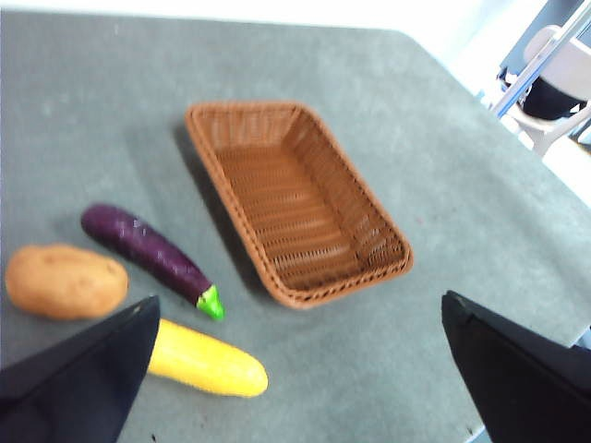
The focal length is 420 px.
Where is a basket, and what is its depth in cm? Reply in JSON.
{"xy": [295, 198], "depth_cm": 56.3}
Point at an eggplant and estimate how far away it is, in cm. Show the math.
Location: (147, 250)
Edge pixels: (86, 208), (218, 296)
Size in the image = √((218 − 86)² + (296 − 208)²) = 159 px
True size ≈ 15.3 cm
Depth = focal length × true size / size in the image = 420 × 15.3 / 159 = 40.4 cm
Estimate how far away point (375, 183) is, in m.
0.651
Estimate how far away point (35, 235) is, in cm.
40.5
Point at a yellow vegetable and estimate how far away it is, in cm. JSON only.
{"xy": [209, 363], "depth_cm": 35.0}
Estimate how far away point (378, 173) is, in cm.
66.9
